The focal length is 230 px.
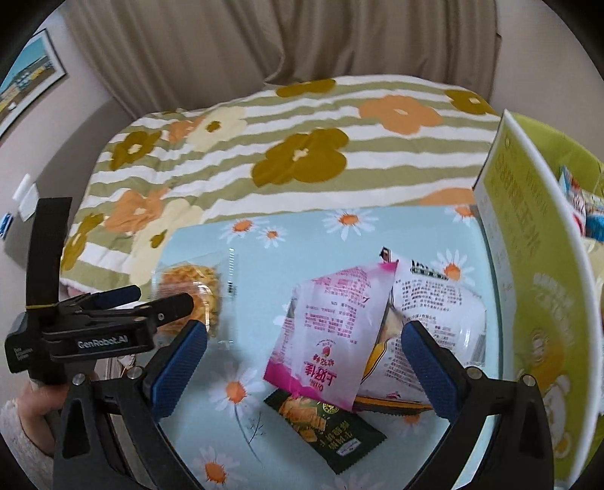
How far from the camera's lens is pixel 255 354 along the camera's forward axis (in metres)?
0.20

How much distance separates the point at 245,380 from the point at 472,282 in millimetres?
243

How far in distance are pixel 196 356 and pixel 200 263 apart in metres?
0.19

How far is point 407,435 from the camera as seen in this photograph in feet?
0.46

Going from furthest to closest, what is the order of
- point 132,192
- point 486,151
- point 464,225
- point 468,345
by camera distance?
point 132,192
point 486,151
point 464,225
point 468,345

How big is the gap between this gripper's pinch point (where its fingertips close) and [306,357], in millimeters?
37

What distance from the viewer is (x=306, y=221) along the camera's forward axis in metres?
0.27

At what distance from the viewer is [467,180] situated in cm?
43.7

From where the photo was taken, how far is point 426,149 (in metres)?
0.54

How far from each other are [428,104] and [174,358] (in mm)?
985

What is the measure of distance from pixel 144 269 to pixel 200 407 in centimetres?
46.8

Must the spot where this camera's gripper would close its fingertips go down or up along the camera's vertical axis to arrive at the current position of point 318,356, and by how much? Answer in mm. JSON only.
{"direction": "down", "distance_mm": 28}

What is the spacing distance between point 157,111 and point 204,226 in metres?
1.36

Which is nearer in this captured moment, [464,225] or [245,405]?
[245,405]

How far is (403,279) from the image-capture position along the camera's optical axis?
0.15 metres

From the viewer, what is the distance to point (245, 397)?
0.18 metres

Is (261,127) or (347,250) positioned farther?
(261,127)

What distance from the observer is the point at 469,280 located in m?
0.19

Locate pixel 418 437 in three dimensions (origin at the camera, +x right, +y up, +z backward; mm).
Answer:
(100, -155, -135)

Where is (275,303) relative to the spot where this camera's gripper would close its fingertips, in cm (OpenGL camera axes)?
(-2.8, -0.8, -9.5)

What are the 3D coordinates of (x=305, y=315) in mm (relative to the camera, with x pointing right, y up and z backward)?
(2, -40, -159)

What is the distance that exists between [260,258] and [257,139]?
2.008 ft

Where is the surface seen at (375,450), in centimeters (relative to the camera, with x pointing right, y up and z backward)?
(6.2, -16.3, -13.9)

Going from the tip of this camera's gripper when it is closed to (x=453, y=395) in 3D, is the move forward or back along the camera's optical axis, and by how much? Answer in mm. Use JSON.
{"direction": "back", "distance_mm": 74}

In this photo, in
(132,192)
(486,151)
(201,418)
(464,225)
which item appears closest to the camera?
(201,418)

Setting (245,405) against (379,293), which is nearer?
(379,293)

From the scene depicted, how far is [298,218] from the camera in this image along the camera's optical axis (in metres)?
0.28
